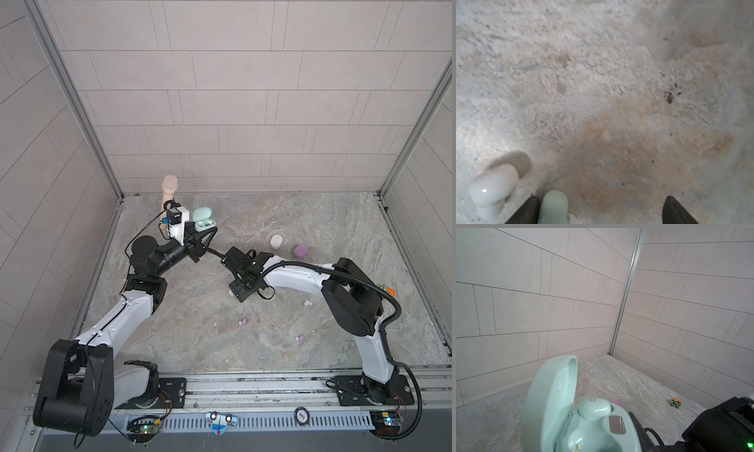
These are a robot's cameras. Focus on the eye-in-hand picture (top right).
sensor-to-loose mint earbud seen at (553, 214) distance (millimetres):
87
L/R of the white earbud seen at (493, 189) w.r.t. gripper:
left
the loose mint earbud seen at (553, 214) offset from gripper (L/R) (millimetres; use signs: + is right):
-23
